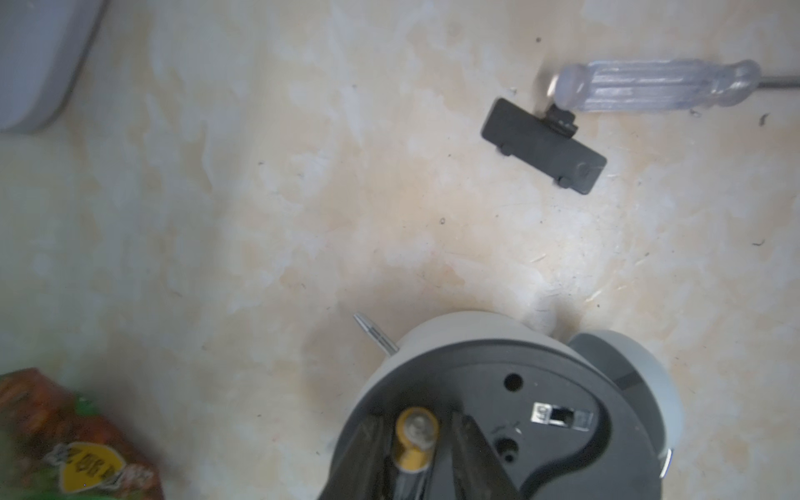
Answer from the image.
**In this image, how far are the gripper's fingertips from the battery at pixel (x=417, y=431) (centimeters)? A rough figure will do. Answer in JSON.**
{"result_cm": 2}

